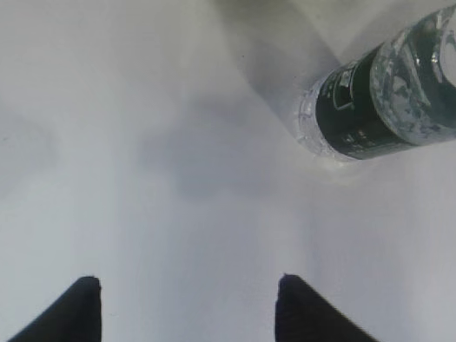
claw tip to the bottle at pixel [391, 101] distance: 136 mm
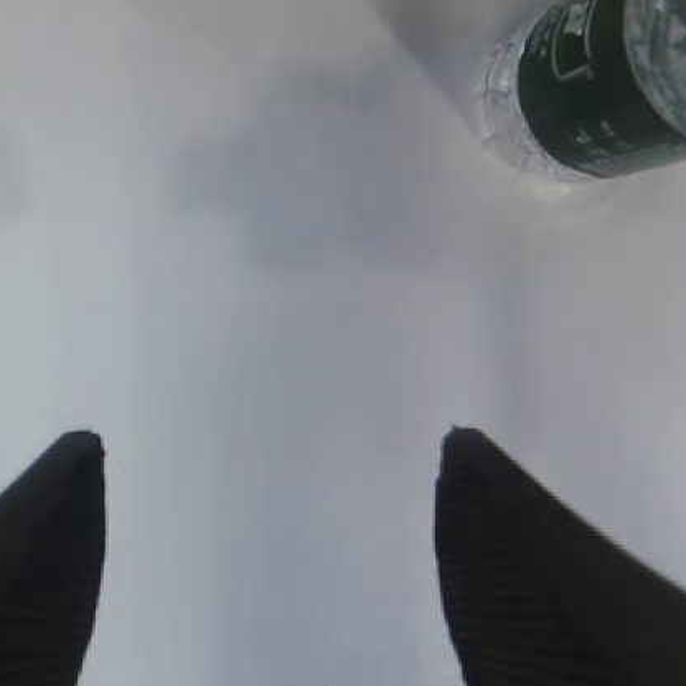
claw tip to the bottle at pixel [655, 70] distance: 138 mm
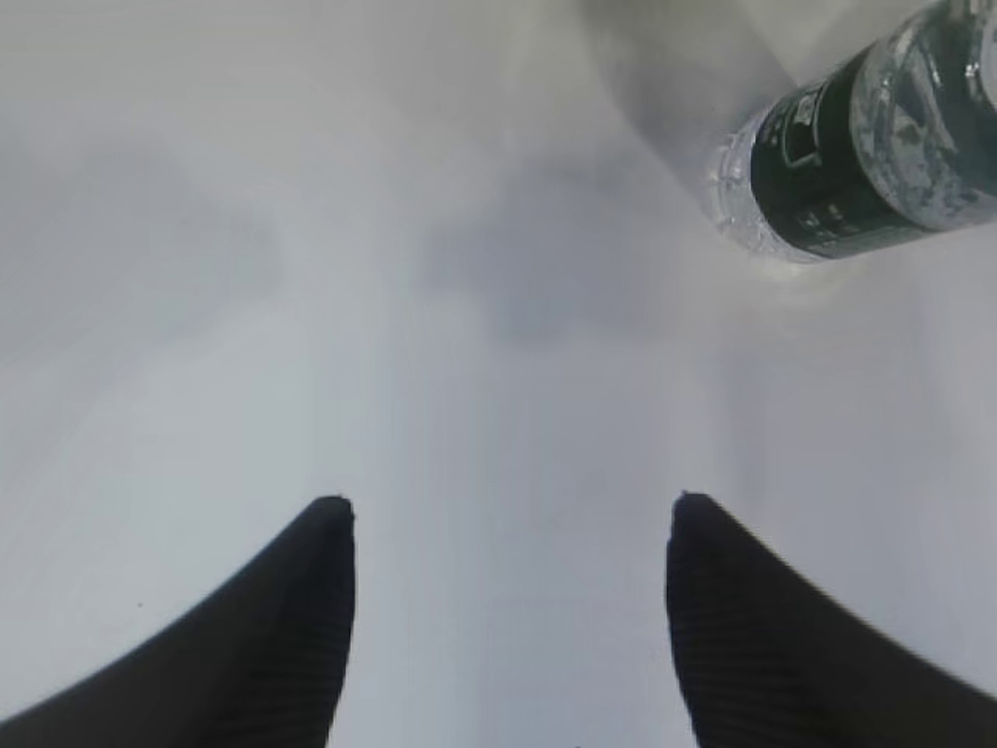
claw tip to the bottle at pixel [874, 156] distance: 140 mm
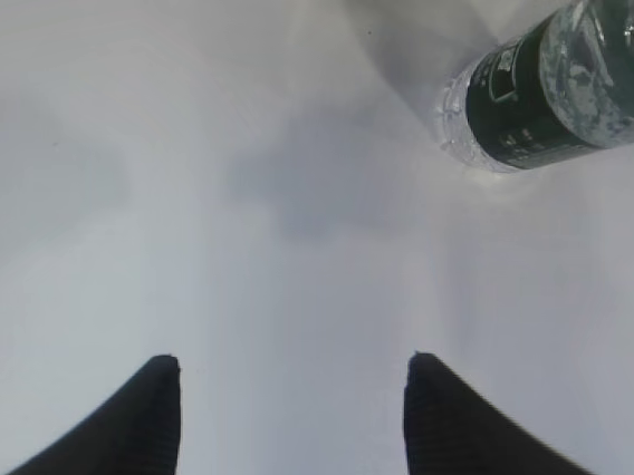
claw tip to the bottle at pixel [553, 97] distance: 141 mm
